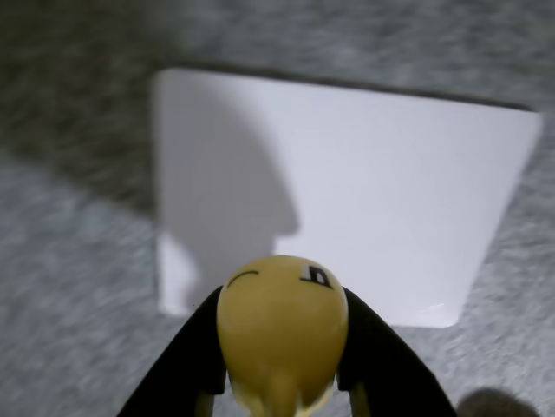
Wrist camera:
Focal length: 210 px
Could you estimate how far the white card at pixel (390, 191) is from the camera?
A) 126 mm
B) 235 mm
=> A) 126 mm
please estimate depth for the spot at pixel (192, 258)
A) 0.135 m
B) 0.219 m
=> A) 0.135 m
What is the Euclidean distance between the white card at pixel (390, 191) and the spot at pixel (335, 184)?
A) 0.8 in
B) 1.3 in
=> B) 1.3 in
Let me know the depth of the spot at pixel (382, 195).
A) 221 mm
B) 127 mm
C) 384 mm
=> B) 127 mm
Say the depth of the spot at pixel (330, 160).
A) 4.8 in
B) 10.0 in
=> A) 4.8 in
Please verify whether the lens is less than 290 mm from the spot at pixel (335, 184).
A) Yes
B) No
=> A) Yes
